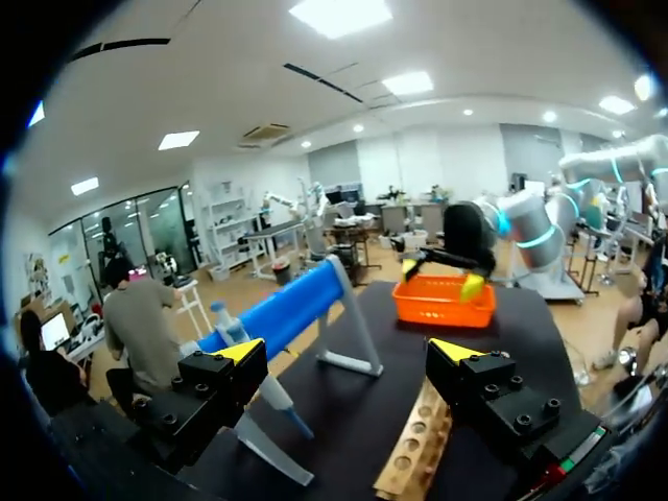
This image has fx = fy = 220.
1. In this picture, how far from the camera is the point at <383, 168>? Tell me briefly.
That's 5.24m.
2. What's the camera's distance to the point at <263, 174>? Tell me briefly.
It's 4.99m away.
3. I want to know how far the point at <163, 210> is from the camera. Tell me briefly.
Depth: 4.05m.
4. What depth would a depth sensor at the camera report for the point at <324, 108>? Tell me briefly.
2.97m.
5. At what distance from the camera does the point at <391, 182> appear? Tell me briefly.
Close to 5.26m.
